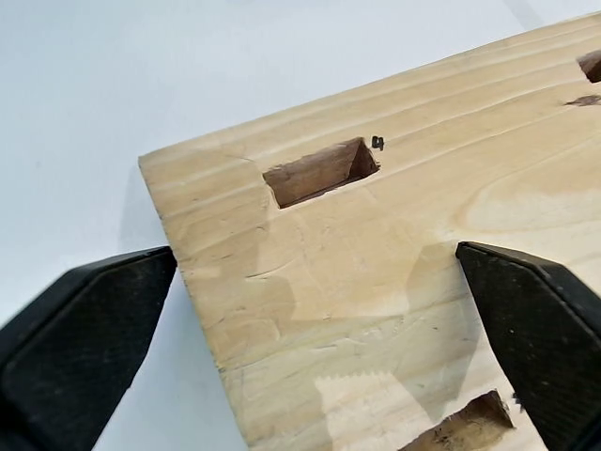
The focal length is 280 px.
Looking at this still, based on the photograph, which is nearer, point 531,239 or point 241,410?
point 241,410

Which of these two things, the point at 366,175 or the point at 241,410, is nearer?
the point at 241,410

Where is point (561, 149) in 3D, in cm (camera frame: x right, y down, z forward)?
(10.0, -3.6, 11.5)

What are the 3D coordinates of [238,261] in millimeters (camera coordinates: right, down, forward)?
(-24, 8, 91)

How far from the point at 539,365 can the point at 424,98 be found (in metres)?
0.104

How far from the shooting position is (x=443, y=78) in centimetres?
12.4

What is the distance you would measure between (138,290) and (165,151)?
0.052 metres

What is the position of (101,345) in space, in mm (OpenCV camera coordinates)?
(-50, 25, 67)

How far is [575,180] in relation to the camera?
11.1cm

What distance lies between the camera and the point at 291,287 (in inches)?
3.54

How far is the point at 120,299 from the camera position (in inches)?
2.88

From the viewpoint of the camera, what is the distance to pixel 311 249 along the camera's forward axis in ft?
0.310

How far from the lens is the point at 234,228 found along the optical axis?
3.74 inches

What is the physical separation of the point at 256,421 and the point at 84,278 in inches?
2.19

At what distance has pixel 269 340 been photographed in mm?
84

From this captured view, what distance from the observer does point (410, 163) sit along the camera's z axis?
10.9 cm

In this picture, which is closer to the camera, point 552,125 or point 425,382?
point 425,382

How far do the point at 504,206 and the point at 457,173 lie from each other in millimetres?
21

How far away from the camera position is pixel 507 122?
118 mm

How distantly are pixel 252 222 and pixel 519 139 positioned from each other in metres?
0.111

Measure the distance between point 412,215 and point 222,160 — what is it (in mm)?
71
